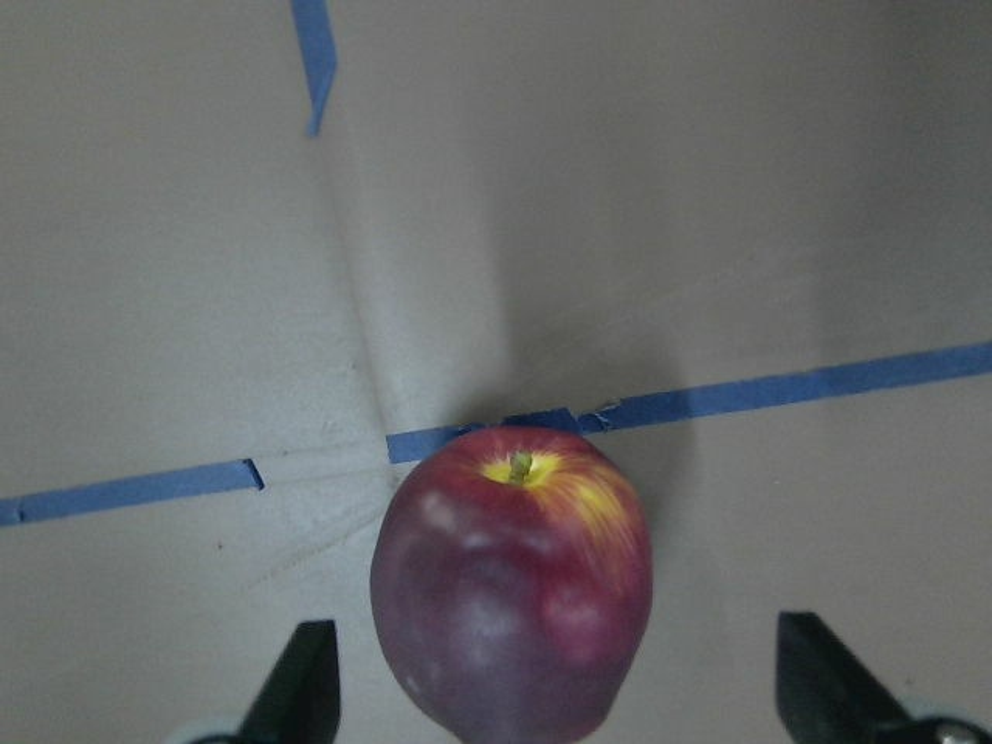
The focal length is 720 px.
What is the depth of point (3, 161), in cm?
21.9
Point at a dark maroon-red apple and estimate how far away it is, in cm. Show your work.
Pixel: (512, 561)
Edge pixels: (371, 585), (651, 585)
Apparent size = 651 - 371 = 280 px
Real size ~ 7.3 cm
Depth = focal length * real size / apparent size = 720 * 7.3 / 280 = 18.8 cm
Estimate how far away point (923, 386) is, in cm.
21.7
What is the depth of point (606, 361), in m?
0.221
